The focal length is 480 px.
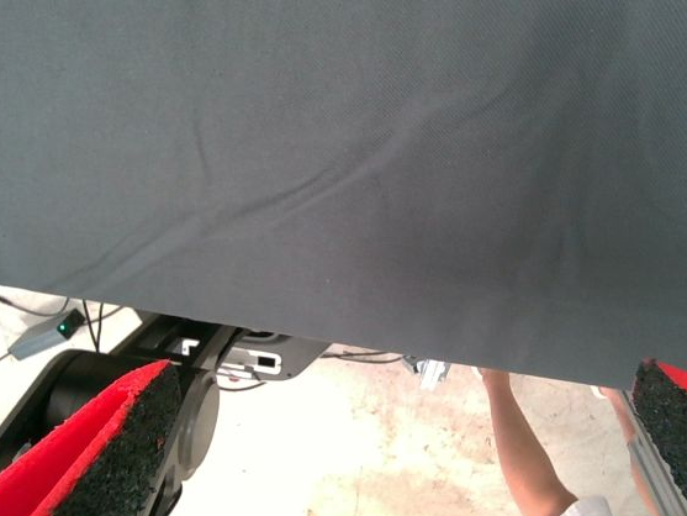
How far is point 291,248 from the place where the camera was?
22.3 cm

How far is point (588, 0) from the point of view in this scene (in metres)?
0.160

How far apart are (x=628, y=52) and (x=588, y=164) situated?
1.69 inches

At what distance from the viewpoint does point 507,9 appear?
0.164 metres

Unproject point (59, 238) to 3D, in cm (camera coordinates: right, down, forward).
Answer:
(-13.5, -0.9, 23.0)

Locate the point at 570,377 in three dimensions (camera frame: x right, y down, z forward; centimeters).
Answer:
(12.2, 6.4, 24.7)

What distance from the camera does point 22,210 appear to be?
0.736 feet

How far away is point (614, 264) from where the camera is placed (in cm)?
21.1

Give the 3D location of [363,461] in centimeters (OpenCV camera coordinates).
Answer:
(7.1, 72.3, 167.5)

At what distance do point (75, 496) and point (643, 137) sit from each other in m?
0.209

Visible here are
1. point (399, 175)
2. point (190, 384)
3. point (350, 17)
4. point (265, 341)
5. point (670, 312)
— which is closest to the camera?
point (350, 17)

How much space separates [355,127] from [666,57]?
11.7cm

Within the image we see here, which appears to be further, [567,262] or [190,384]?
[190,384]

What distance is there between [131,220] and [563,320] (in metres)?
0.211

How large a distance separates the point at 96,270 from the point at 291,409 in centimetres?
140.1

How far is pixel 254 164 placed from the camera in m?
0.204

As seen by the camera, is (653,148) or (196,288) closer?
(653,148)

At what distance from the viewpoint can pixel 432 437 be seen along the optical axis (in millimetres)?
1580

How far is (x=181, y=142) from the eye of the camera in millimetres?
202

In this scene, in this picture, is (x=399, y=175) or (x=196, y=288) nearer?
(x=399, y=175)

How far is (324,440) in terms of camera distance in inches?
64.12

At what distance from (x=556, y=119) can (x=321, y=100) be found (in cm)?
9.2

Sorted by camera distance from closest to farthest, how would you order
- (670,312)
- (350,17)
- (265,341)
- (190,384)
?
(350,17)
(670,312)
(190,384)
(265,341)
